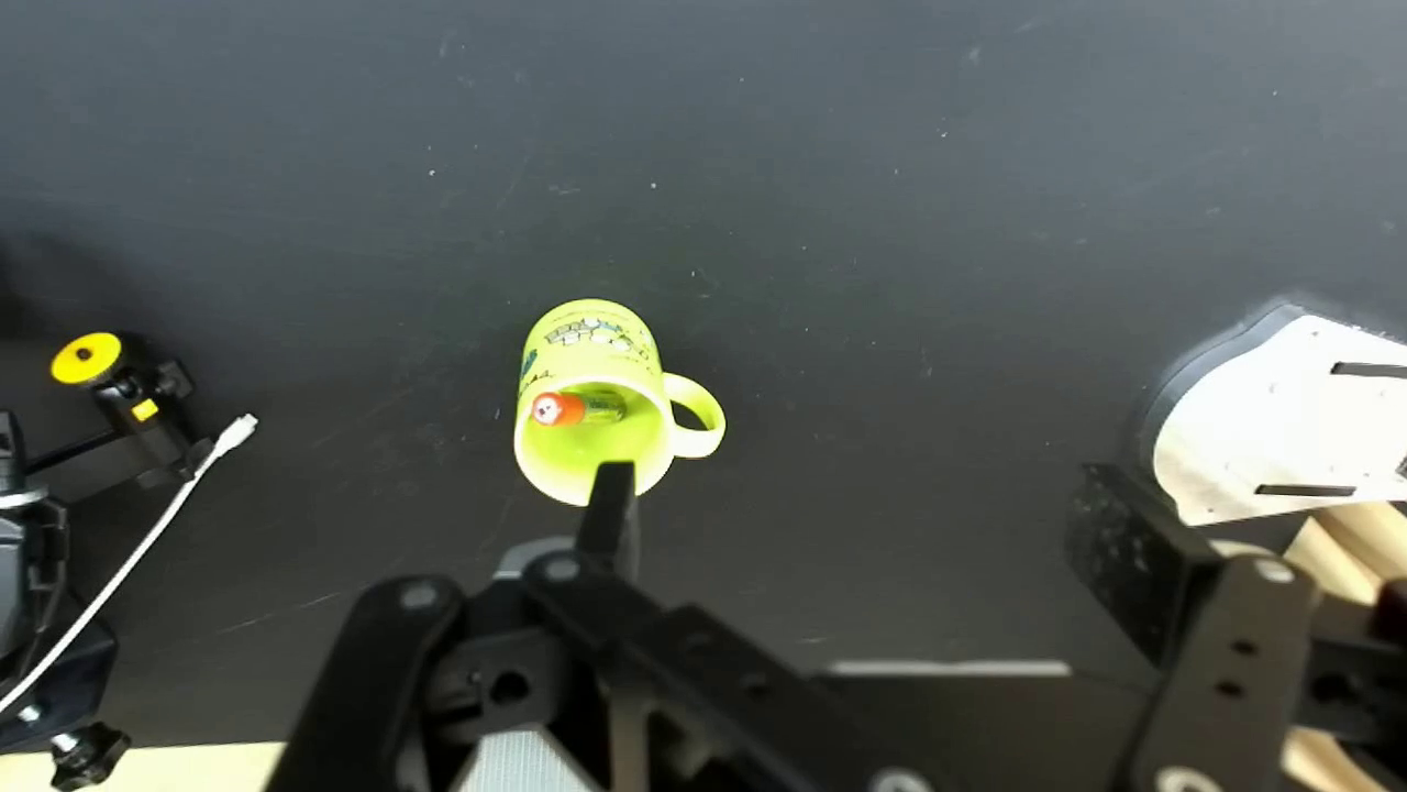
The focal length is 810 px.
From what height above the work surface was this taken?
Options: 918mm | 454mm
454mm
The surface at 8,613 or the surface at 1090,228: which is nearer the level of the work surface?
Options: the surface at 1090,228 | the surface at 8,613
the surface at 1090,228
